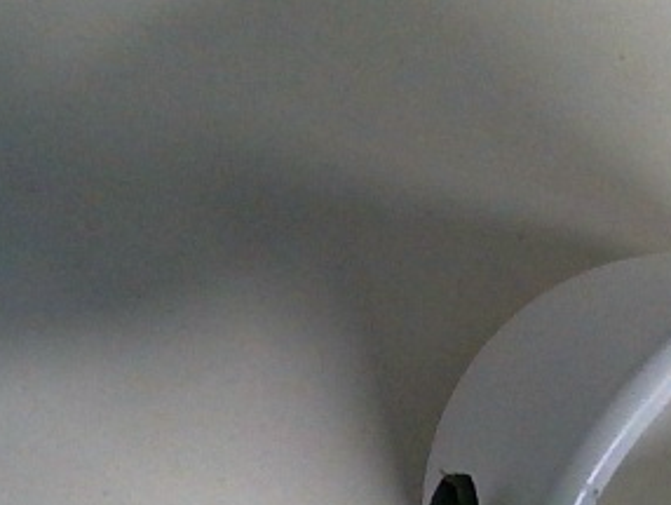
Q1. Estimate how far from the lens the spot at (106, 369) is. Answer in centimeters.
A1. Its depth is about 15.4 centimeters.

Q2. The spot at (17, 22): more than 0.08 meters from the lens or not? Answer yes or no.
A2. Yes

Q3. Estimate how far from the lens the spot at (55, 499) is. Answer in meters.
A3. About 0.153 meters from the camera.

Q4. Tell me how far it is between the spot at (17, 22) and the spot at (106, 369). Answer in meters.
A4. Roughly 0.058 meters.

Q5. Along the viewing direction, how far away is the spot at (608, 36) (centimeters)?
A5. About 15.7 centimeters.

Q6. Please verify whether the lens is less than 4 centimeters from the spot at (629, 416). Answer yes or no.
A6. No

